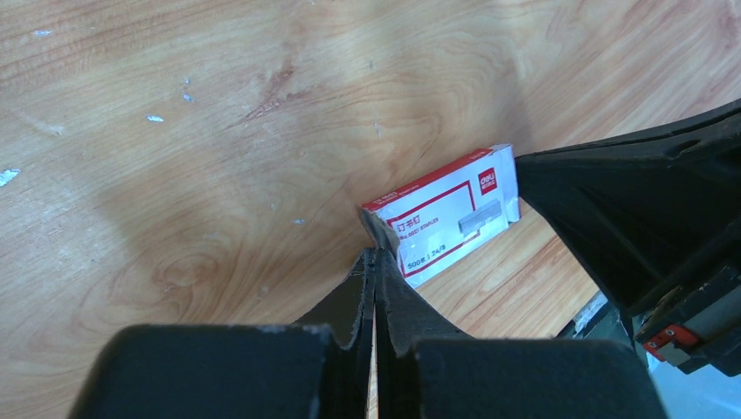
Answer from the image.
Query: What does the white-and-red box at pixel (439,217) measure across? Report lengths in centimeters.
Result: 3.9 cm.
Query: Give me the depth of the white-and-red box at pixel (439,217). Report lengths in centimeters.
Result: 15.4 cm.
